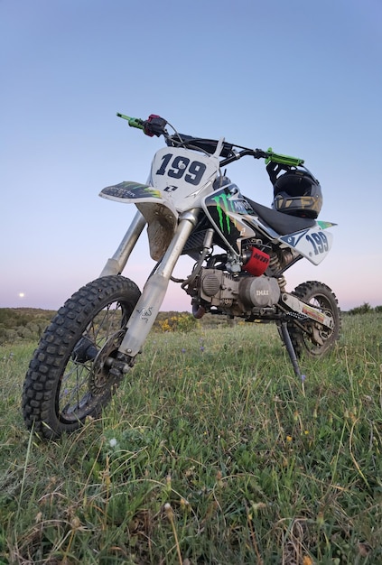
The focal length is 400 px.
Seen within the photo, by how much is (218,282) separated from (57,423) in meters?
1.43

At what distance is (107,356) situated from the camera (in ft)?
7.68

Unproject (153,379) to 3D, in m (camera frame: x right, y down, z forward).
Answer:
(-0.29, 0.75, 3.12)

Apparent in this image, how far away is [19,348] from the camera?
6465mm

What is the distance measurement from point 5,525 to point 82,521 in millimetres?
262

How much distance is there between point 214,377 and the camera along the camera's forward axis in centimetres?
304

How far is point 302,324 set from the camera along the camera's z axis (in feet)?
13.2

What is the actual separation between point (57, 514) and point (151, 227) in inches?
75.7

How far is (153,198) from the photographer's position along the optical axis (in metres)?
2.48

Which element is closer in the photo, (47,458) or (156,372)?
(47,458)

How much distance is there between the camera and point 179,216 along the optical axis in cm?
277

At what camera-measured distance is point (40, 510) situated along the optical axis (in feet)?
4.62

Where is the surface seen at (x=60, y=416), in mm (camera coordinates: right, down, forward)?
(-682, 703, 2113)

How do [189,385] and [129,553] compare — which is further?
[189,385]

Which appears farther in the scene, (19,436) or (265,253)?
(265,253)

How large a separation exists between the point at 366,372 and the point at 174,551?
2.01 meters

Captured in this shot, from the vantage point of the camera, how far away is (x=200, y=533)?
133cm

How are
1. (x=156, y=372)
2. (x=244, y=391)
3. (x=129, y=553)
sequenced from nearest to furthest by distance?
(x=129, y=553) → (x=244, y=391) → (x=156, y=372)

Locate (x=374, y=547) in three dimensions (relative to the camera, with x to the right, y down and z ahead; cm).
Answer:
(56, 81, 124)

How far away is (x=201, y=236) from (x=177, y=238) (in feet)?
1.49

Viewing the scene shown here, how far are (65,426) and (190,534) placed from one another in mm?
1055

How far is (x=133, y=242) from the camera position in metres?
2.92

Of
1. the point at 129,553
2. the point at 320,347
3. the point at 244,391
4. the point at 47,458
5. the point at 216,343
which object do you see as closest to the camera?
the point at 129,553
